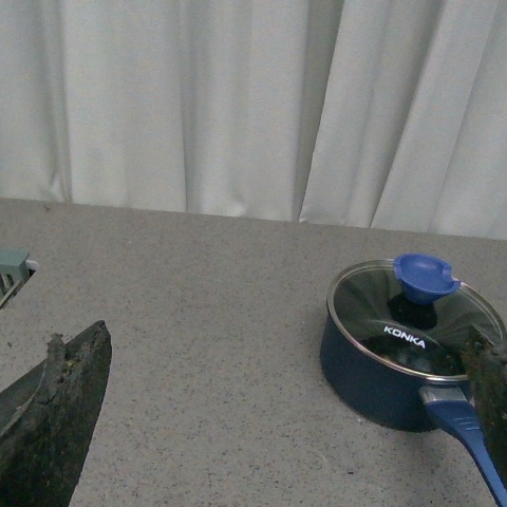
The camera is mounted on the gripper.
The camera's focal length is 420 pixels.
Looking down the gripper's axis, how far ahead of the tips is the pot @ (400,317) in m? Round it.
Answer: 0.23m
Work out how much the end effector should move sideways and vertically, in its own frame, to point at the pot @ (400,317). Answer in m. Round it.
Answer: Right 0.13m and down 0.17m
